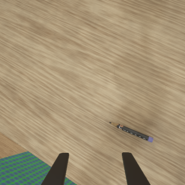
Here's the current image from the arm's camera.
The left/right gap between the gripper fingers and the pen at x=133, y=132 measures 0.077 metres right.
